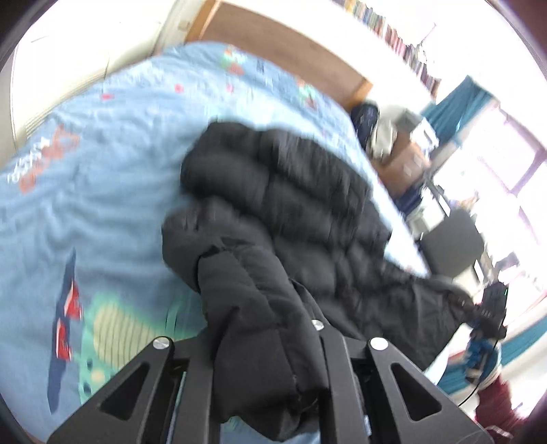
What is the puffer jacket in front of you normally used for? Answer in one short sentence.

It is worn to keep a person warm in cold weather.

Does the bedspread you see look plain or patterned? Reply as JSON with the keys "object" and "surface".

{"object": "bedspread", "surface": "patterned"}

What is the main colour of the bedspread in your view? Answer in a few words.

Light blue.

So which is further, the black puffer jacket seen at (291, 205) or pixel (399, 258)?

pixel (399, 258)

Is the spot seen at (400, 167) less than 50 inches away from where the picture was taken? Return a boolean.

false

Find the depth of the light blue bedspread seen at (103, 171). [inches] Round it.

11

